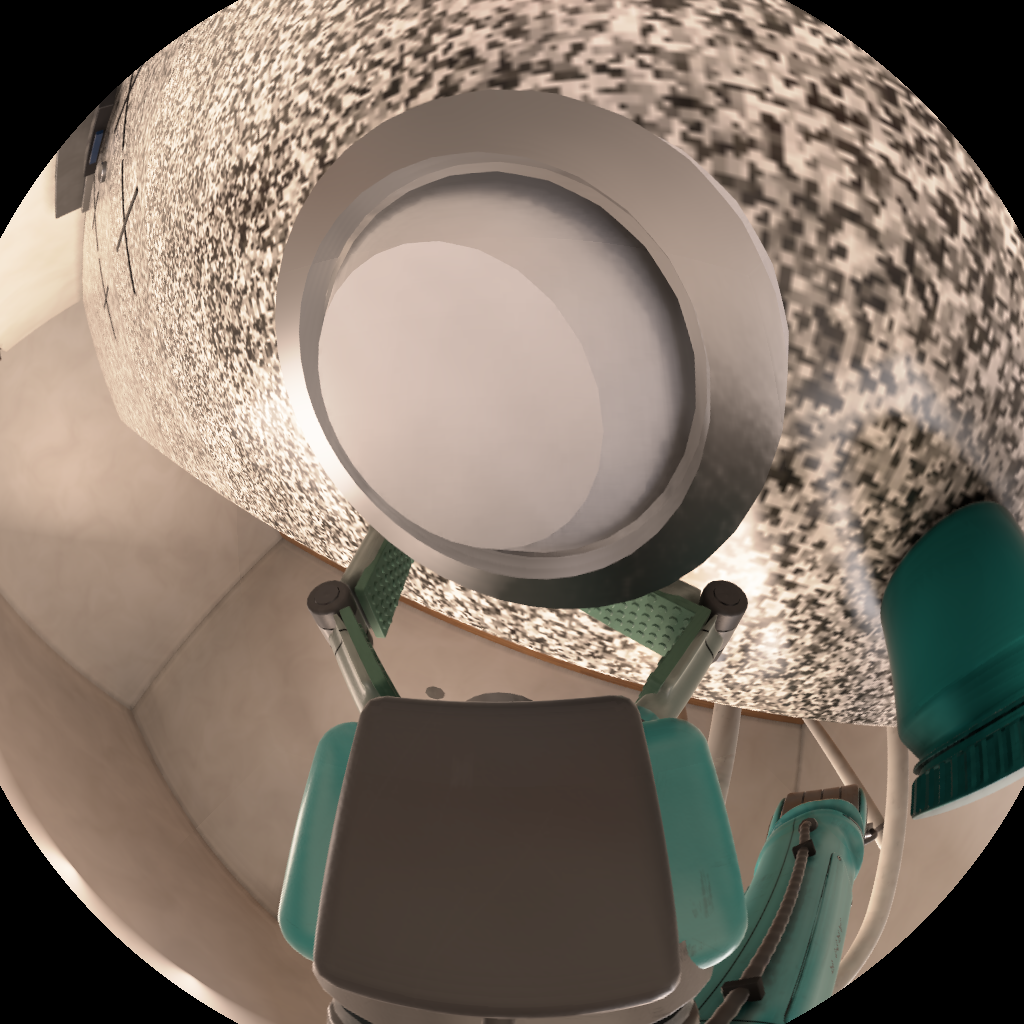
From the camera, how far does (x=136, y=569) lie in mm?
1727

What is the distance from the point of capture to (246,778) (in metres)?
1.448

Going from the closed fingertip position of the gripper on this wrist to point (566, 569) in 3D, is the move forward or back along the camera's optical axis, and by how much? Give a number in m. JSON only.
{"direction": "back", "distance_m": 0.093}

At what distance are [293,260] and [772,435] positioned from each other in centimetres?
5.2

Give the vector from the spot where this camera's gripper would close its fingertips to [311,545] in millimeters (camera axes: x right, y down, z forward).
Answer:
(-186, 20, 151)

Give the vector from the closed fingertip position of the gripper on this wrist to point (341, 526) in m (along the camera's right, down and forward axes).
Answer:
(-0.122, -0.001, 0.093)

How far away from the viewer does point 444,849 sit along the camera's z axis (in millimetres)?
20

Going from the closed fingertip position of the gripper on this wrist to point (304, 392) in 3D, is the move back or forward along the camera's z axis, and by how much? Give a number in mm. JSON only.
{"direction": "back", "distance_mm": 95}

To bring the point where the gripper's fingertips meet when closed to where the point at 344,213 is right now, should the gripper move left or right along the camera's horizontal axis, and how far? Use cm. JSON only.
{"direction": "left", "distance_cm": 1.7}

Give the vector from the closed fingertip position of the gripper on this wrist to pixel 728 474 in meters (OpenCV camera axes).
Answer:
(0.017, -0.014, -0.111)

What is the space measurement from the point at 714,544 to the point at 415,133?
0.046 metres

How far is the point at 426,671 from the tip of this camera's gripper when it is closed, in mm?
2481

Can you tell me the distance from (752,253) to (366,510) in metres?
0.056

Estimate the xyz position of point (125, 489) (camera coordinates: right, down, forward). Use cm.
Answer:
(-311.3, -18.1, 156.3)

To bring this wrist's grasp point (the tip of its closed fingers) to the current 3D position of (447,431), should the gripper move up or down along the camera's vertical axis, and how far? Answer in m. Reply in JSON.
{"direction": "up", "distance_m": 0.018}

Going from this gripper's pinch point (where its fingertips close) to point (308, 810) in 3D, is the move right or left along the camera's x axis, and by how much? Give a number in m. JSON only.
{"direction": "left", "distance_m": 0.032}

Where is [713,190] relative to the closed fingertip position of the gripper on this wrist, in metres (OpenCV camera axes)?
(0.012, -0.031, -0.123)

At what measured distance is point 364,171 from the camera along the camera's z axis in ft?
0.062

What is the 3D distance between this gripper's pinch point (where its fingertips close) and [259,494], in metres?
0.290

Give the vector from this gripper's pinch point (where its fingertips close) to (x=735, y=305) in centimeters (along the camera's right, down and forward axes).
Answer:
(1.4, -2.5, -11.9)
